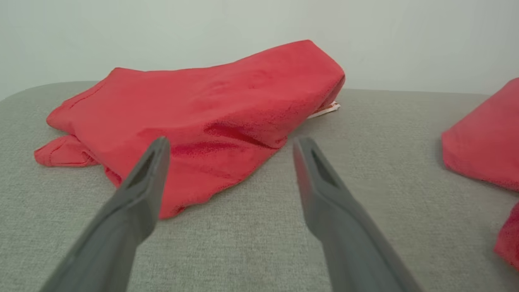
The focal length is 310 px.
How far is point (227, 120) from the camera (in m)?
0.254
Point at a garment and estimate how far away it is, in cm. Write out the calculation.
Pixel: (225, 109)
Edge pixels: (36, 158), (305, 119)
Size in the image = sqrt((305 - 36)^2 + (158 - 119)^2) = 272 px
True size: about 25.9 cm
Distance from the camera = focal length * true size / size in the image = 310 * 25.9 / 272 = 29.5 cm
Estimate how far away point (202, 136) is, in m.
0.249
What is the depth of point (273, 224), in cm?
23.5
